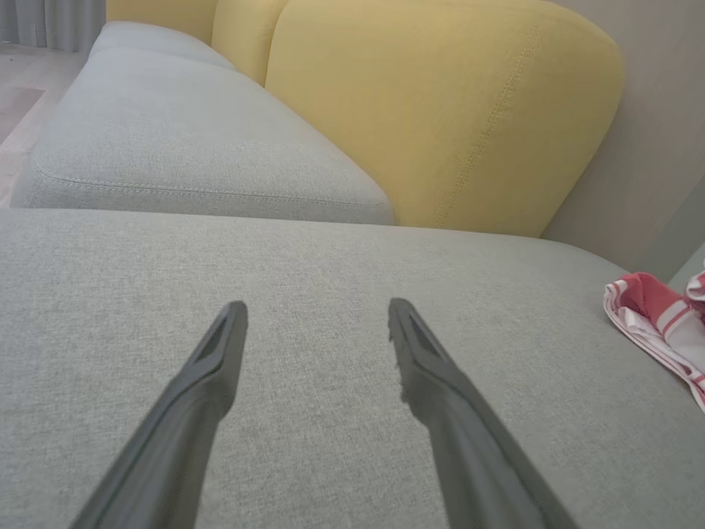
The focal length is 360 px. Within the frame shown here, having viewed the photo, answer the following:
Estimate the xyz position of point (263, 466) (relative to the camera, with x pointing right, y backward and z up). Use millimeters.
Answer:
(-37, -142, -84)

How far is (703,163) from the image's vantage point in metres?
0.594

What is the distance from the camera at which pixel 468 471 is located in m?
0.060

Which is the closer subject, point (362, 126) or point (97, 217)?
point (97, 217)

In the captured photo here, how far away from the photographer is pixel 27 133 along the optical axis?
3.889 ft

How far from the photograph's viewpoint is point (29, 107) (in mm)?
1402

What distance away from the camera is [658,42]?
2.100 ft

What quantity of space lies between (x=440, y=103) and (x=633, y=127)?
0.355 meters

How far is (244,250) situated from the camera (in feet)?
0.920

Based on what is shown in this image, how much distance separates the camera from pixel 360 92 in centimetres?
81.3

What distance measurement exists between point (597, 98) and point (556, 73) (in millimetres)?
115

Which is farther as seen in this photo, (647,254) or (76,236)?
(647,254)

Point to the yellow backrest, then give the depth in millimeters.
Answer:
(433,109), 627 millimeters

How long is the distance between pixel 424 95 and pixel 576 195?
1.204 feet

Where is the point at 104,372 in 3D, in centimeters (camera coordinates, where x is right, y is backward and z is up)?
(-11.5, -15.2, -5.0)

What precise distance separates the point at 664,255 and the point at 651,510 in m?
0.677

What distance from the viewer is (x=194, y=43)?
1.787m
